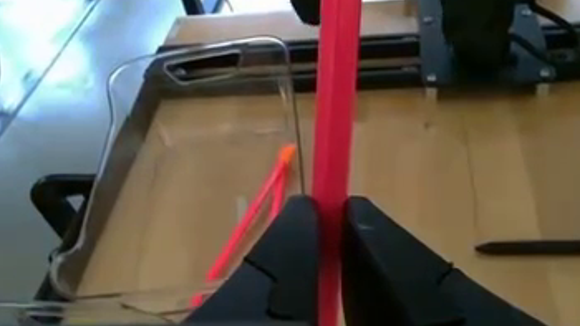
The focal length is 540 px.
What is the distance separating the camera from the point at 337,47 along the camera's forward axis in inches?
3.88

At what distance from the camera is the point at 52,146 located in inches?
79.76

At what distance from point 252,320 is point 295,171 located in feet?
1.489

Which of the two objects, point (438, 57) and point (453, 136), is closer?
point (453, 136)

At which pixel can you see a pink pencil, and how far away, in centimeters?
[332,78], 10.0 centimeters

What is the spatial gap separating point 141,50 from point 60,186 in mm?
1999

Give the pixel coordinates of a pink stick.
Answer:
(252, 209)

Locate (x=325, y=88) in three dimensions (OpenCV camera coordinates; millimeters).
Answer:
(7, -14, 102)

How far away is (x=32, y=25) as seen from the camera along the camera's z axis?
2754 mm

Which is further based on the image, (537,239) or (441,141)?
(441,141)

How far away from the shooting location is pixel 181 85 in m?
0.616

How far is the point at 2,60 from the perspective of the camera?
255.5cm

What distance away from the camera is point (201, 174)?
533mm

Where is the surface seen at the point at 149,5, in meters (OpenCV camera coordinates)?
(-0.713, -0.802, 2.682)

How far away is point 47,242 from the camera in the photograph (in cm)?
168.1

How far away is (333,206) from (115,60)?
2.445 metres

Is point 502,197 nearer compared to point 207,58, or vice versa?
point 502,197

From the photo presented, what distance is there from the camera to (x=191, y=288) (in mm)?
445

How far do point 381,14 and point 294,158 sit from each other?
246 mm
